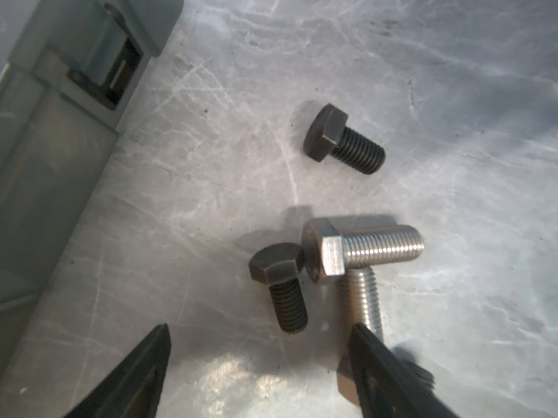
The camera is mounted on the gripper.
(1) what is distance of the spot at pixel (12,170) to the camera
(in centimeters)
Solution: about 6.2 centimeters
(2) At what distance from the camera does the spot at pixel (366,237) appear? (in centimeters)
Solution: about 10.4 centimeters
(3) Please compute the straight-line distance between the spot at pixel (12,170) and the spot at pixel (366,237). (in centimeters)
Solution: about 12.4 centimeters
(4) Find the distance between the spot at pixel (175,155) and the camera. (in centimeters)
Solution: about 11.0 centimeters
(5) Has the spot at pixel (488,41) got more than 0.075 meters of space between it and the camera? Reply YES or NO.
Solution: YES
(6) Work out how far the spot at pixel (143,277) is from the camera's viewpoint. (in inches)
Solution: about 4.2 inches
